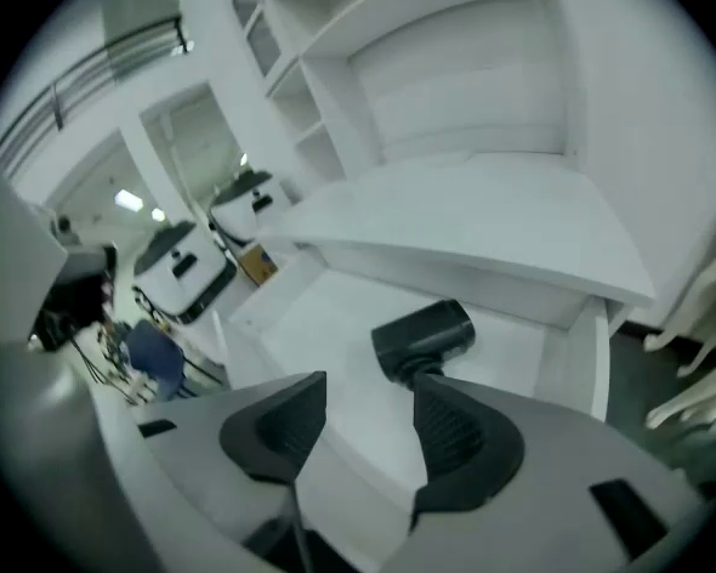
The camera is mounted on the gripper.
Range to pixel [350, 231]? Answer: around 0.320 m
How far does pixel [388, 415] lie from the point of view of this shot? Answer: around 0.207 m
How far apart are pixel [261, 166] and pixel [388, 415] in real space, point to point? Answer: around 2.073 m
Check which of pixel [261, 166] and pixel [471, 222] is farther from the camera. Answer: pixel [261, 166]
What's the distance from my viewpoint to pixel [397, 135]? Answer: around 0.605 m
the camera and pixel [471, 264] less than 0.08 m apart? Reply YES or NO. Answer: NO
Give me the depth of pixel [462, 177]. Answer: around 0.327 m
